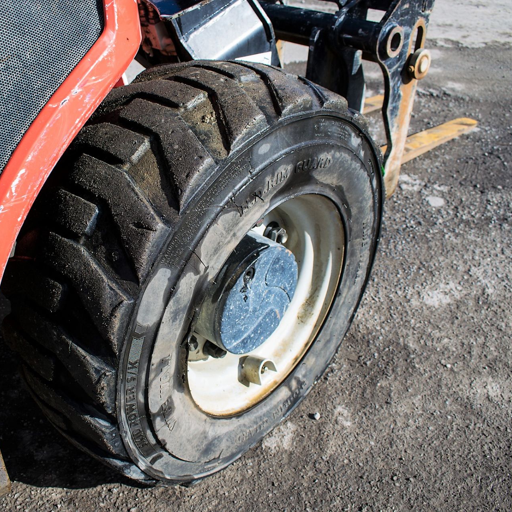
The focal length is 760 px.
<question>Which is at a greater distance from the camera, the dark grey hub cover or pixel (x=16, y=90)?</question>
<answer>The dark grey hub cover</answer>
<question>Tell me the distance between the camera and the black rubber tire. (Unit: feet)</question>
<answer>About 3.8 feet</answer>
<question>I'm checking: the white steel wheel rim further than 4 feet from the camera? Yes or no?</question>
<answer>Yes</answer>
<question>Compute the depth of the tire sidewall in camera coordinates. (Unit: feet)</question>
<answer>About 4.0 feet</answer>
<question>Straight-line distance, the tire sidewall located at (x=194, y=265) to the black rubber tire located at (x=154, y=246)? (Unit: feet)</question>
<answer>About 0.3 feet</answer>
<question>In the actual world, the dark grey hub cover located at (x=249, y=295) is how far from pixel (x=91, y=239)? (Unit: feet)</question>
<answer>About 1.2 feet</answer>
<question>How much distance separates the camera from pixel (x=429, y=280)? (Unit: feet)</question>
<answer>About 7.1 feet</answer>
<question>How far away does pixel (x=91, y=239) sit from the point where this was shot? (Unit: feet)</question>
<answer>About 3.9 feet</answer>
